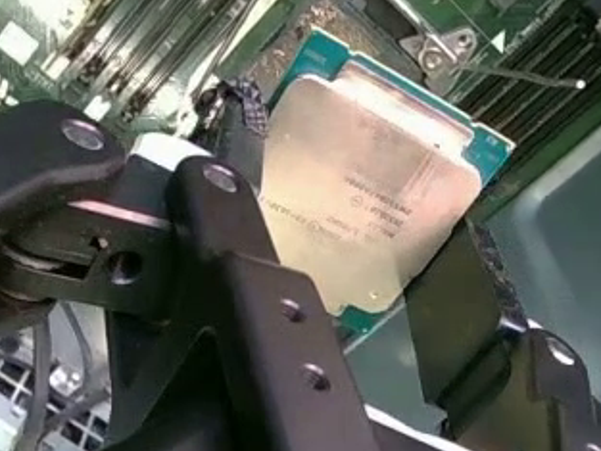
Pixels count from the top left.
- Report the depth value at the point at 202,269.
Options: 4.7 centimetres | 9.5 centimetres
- 9.5 centimetres
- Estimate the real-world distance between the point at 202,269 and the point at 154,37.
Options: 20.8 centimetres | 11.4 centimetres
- 20.8 centimetres
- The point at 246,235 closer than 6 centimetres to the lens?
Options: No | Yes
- No
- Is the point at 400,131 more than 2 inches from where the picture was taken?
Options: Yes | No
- Yes
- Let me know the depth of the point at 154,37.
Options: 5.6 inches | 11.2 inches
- 11.2 inches
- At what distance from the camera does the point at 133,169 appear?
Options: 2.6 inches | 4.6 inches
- 4.6 inches
